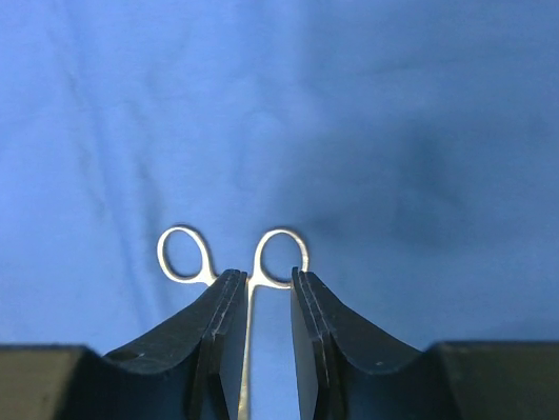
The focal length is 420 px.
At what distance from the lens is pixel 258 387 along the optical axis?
0.21m

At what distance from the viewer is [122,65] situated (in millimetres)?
177

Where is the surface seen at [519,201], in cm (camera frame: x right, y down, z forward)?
(9.5, -0.3, 16.5)

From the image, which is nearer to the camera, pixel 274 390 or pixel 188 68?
pixel 188 68

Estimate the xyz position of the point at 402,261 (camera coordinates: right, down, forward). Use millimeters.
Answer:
(53, 22, 179)

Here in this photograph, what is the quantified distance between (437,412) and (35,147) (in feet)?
0.69

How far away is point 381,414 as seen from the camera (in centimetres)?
4.8

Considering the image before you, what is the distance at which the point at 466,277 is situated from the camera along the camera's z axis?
0.577 feet

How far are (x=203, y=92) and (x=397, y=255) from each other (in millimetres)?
107

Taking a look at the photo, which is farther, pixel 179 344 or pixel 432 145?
pixel 432 145

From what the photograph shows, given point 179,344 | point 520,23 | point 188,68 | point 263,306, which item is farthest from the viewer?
point 263,306

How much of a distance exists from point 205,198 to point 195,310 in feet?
0.30

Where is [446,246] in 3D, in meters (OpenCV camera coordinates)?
(0.070, 0.015, 0.174)

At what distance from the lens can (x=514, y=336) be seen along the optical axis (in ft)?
0.59

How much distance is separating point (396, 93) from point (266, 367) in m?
0.14

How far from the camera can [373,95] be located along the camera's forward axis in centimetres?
16.4

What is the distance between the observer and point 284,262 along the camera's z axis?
0.617ft

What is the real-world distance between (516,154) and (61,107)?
0.635 ft

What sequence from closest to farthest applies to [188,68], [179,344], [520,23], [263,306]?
[179,344] → [520,23] → [188,68] → [263,306]

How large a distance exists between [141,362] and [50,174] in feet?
0.54

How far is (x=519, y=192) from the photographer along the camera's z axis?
0.16 meters

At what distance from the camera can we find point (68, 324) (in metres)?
0.22

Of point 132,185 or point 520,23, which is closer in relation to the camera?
point 520,23
